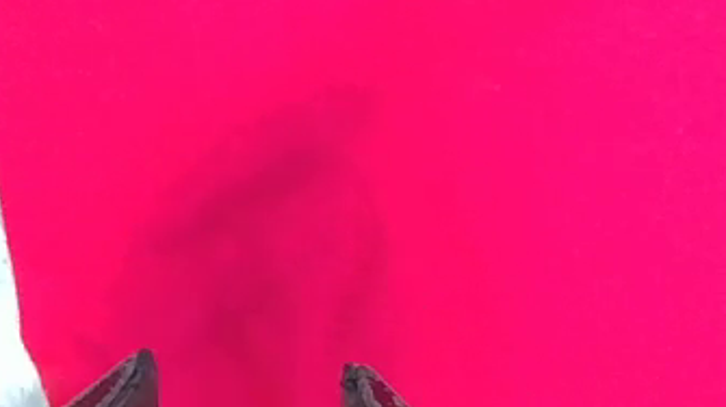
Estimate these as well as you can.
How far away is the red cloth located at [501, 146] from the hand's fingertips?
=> 5.3 in
